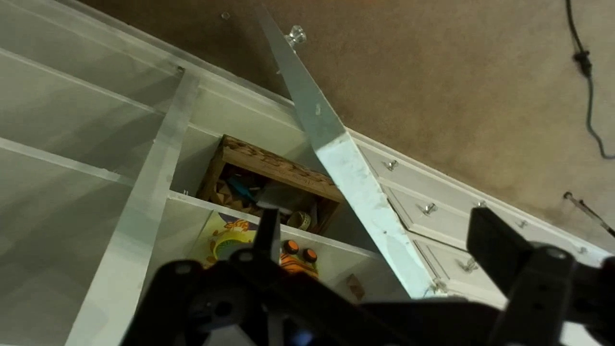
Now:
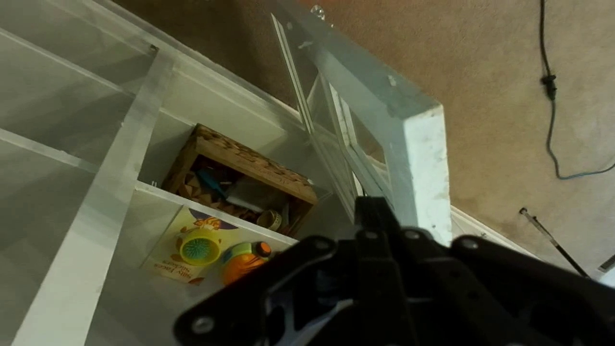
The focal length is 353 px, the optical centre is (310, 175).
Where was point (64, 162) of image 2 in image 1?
[105, 178]
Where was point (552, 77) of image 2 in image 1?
[586, 53]
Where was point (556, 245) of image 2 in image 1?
[608, 228]
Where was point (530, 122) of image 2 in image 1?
[566, 103]
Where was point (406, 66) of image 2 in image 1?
[425, 59]
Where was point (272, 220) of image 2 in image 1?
[301, 220]
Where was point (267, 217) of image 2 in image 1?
[296, 218]
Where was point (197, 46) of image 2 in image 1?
[220, 62]
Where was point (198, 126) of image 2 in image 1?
[224, 136]
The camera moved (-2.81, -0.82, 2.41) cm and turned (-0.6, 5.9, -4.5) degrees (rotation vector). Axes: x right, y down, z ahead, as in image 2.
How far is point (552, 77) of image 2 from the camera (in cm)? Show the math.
Same point in image 1: (586, 53)
Lens distortion: small
With the camera's turn undone = (586, 53) rotated by (0.6, -5.9, 4.5) degrees = (540, 77)
Parallax in x = 540 - 552 = -12 px
Pixels from centre = 540 - 310 = 230 px
Depth = (focal length × move right - pixels from centre × move ahead) / parallax = (353 × (-2.81) - 230 × 2.41) / (-12) = (-991.93 - 554.3) / (-12) = -1546.23 / (-12) = 128.9 cm
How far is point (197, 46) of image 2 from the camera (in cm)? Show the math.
Same point in image 1: (220, 62)
Lens distortion: small
With the camera's turn undone = (220, 62) rotated by (0.6, -5.9, 4.5) degrees = (190, 46)
Parallax in x = 190 - 197 = -7 px, too small to triangulate
Depth by eye ≈ 101.1 cm
